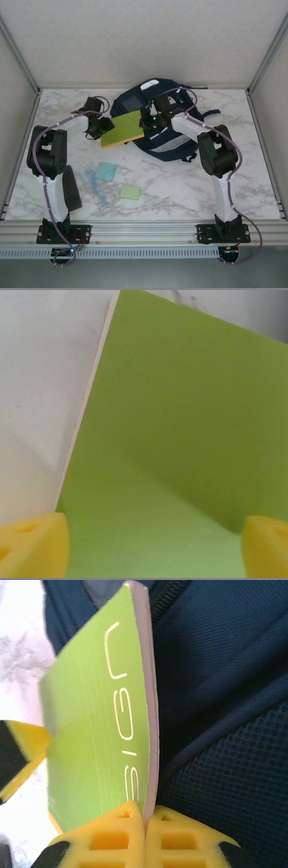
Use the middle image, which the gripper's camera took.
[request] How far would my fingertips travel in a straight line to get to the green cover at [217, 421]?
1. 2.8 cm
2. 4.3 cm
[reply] 2
